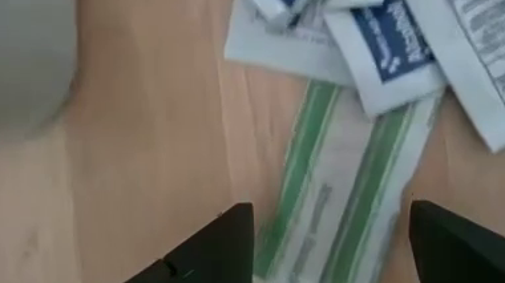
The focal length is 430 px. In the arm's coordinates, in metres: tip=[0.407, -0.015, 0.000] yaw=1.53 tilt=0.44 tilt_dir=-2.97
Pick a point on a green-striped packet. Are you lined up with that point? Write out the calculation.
Green-striped packet: at (346, 210)
Spot straight below the gripper: (329, 215)
Gap right in the image ≈ 0.004 m
Gap up in the image ≈ 0.001 m
Image right, in the arm's axes = (cos(yaw), sin(yaw)) = (cos(1.53), sin(1.53)) = (0.041, 0.999)
Image up, in the arm's axes = (-sin(yaw), cos(yaw)) = (-0.999, 0.041)
Move = gap right × image right + gap up × image up = 0.004 × (0.041, 0.999) + 0.001 × (-0.999, 0.041) = (-0.001, 0.004) m
New position = tip + move = (0.407, -0.015) + (-0.001, 0.004) = (0.406, -0.011) m
Distance to move = √((-0.001)² + 0.004²) = 0.004 m
Lined up (within 0.02 m)? 0.004 < 0.02, so yes
